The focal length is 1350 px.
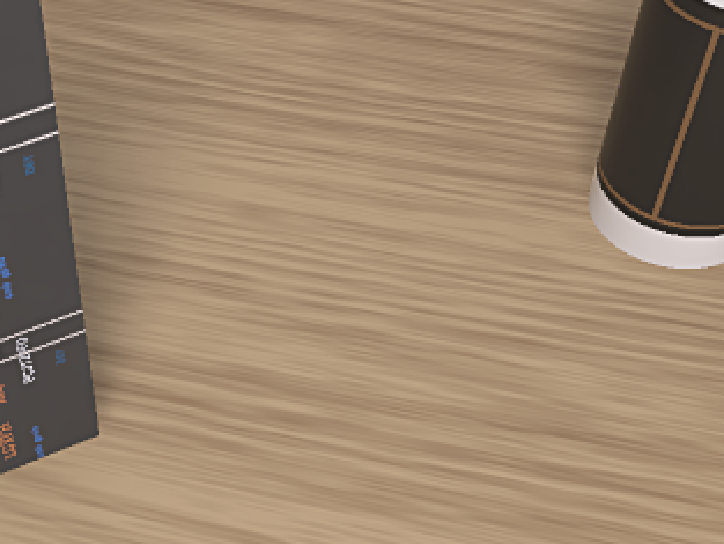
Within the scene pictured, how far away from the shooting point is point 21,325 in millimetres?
359

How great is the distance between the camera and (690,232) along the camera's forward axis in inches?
18.30

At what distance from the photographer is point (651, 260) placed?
0.477 m

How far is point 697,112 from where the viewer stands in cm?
43.1

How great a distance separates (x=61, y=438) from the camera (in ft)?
1.320
